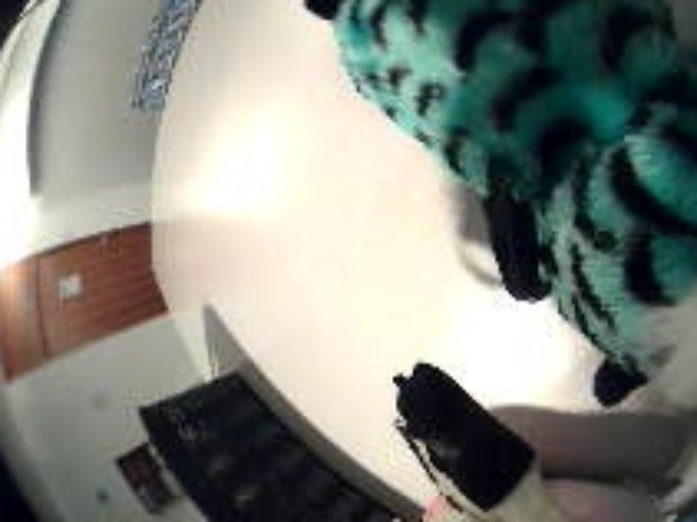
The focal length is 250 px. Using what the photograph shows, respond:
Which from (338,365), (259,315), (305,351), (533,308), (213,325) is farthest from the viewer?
(213,325)

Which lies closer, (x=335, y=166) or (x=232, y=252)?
(x=335, y=166)

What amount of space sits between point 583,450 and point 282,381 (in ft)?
0.779

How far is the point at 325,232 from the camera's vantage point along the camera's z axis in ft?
0.456

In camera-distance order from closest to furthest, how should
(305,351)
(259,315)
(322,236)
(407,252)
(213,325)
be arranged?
(407,252) < (322,236) < (305,351) < (259,315) < (213,325)

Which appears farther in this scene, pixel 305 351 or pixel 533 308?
pixel 305 351

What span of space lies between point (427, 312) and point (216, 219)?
0.704 feet

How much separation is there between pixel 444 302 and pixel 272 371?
0.198 m

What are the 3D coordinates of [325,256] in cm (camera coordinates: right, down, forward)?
(-1.3, -0.3, 14.3)

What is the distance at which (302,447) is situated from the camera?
0.244m

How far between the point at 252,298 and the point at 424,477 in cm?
19.9

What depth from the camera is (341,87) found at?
110 mm

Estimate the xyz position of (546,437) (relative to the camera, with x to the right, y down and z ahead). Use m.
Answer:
(0.092, 0.092, 0.082)

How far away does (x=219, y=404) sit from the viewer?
0.842 feet

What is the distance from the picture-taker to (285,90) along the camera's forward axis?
137mm

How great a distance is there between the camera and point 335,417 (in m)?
0.188

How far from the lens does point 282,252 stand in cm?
17.0

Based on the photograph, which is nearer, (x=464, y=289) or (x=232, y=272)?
(x=464, y=289)

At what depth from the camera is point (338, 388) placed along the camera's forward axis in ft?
0.562

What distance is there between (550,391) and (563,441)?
0.121 feet

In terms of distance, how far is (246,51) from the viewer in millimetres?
160

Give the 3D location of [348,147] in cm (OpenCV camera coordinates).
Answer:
(-0.2, -5.5, 11.6)

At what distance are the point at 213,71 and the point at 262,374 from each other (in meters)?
0.314
